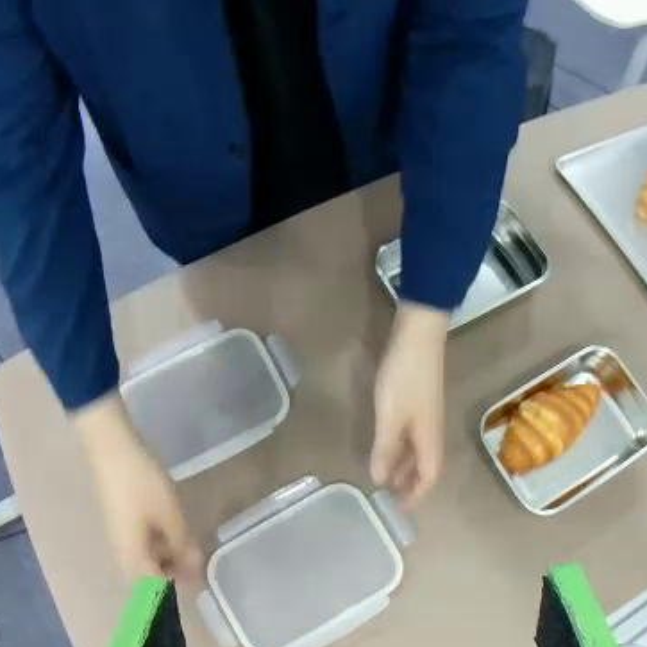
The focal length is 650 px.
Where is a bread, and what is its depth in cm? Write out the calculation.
Position in the image: (549, 420)
Edge pixels: (525, 400), (571, 446)
Apparent size = √((571 − 525)² + (446 − 400)²) = 65 px
Actual size ≈ 6.9 cm
Distance = focal length × actual size ÷ apparent size = 650 × 6.9 ÷ 65 = 69.0 cm
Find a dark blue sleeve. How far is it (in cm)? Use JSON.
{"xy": [16, 129], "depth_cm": 45.4}
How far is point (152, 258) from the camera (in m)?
1.80
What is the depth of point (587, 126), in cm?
84.8
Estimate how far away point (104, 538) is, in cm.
67.4
